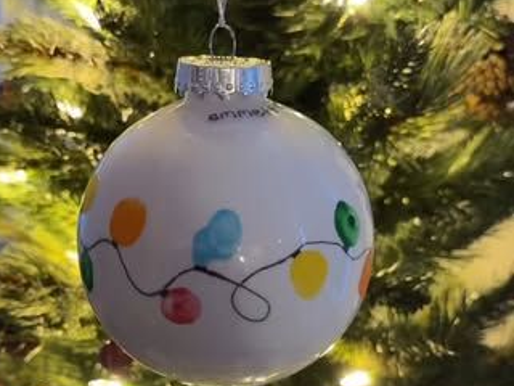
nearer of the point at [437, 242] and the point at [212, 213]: The point at [212, 213].
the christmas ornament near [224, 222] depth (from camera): 420 mm.
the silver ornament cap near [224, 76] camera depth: 444 mm.
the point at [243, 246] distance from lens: 421 mm.
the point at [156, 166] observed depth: 430 mm.
